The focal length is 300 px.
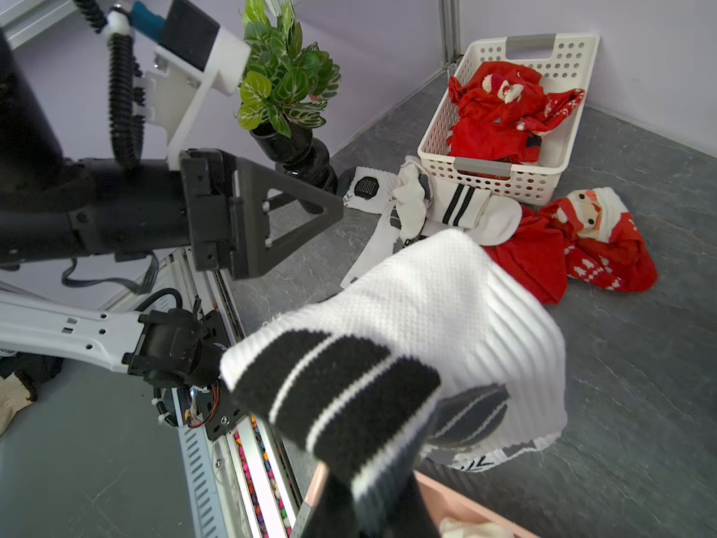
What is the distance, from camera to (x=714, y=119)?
1.281 ft

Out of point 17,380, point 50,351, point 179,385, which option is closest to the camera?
point 50,351

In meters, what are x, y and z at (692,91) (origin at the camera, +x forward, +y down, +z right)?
(0.394, -0.225, 0.456)

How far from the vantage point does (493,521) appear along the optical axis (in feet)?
0.832

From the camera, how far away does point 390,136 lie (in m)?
0.643

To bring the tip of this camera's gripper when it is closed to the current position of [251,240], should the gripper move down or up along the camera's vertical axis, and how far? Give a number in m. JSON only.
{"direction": "up", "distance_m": 0.064}

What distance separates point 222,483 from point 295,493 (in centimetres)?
10.6

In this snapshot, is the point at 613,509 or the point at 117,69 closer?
the point at 117,69

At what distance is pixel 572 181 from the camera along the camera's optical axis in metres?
0.457

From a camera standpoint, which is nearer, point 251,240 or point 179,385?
point 251,240

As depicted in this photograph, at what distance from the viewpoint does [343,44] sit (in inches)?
23.37

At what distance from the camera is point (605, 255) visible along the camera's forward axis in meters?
0.375

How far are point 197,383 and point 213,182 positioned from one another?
0.387 m

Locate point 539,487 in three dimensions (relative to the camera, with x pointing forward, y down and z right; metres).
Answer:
(0.314, 0.211, 0.188)

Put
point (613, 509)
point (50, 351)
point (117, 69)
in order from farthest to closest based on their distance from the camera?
point (50, 351) > point (613, 509) > point (117, 69)

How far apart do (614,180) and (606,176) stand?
0.039ft

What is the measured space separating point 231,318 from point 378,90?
55.9 cm

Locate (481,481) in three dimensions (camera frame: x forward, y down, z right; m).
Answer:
(0.331, 0.216, 0.135)

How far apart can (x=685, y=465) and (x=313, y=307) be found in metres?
0.419

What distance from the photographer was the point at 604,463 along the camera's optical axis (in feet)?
1.003

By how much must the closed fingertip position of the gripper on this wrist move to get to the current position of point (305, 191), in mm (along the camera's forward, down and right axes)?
(96, -95, -36)

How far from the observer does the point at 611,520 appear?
0.942 ft

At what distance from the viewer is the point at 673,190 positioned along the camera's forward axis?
404 mm

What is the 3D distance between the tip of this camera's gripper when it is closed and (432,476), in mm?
315

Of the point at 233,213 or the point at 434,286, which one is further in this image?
the point at 233,213

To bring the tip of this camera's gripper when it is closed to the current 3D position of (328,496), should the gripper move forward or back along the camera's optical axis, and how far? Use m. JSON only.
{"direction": "back", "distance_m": 0.031}

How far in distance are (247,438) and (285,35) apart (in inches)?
20.08
